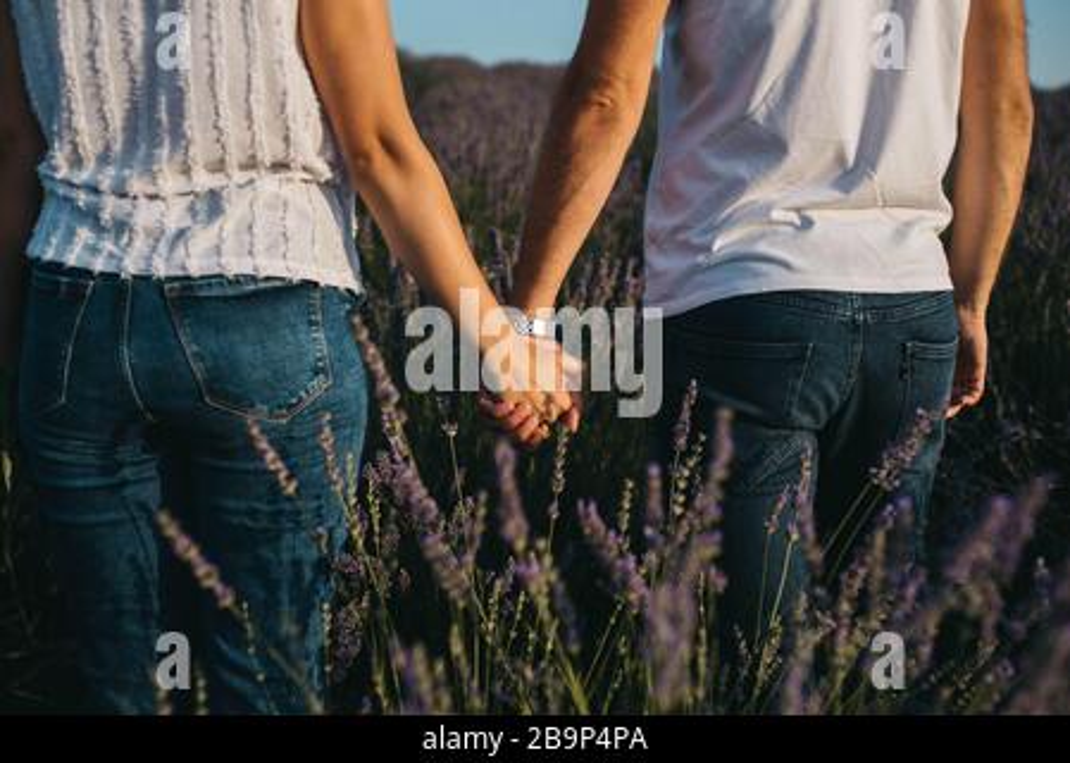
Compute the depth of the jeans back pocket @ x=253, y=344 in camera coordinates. 1.61 meters
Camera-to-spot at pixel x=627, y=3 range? 1.73 meters
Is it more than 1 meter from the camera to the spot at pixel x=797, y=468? yes
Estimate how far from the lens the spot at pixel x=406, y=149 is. 1.68 meters
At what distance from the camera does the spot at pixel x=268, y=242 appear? 1.63 meters
